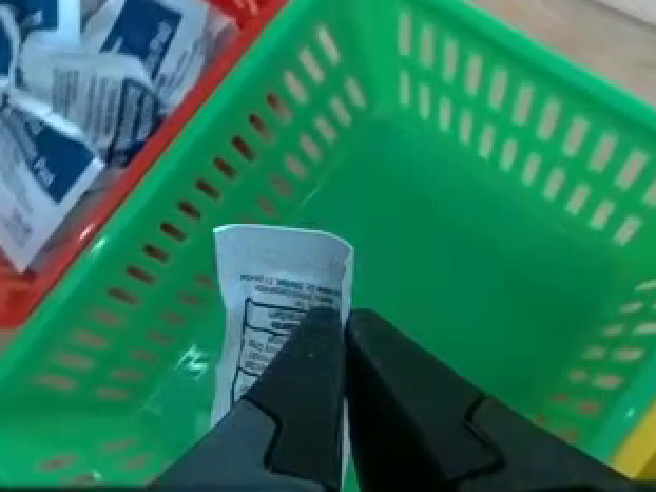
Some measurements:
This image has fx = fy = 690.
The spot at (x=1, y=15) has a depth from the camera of 18.6 cm.
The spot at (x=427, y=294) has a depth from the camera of 19.7 cm.
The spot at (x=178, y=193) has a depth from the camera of 16.7 cm.
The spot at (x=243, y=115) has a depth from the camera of 16.9 cm.
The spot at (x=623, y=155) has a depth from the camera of 15.2 cm.
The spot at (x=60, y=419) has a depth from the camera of 17.7 cm.
